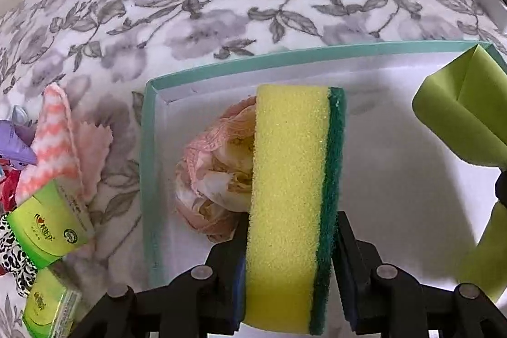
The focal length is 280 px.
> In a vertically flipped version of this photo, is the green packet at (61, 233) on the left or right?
left
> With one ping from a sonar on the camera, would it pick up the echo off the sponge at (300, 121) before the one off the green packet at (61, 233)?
yes
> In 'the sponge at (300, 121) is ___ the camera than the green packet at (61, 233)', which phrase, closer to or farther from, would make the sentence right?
closer to
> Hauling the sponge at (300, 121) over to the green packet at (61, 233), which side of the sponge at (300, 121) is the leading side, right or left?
left
